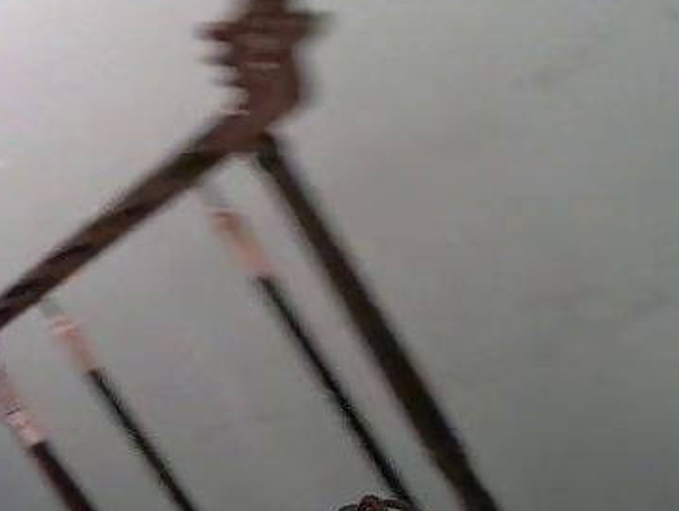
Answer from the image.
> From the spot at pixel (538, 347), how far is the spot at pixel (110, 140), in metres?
About 0.301 m apart.
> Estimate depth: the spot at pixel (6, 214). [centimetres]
57.9 cm.
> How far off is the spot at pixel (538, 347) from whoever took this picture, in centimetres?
I'd estimate 41.5 cm.
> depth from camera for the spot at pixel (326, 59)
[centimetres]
The spot at pixel (326, 59) sits about 39.8 cm away.
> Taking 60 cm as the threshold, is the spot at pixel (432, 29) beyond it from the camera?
No
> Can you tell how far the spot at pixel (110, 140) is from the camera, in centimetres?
49.3 cm or so.
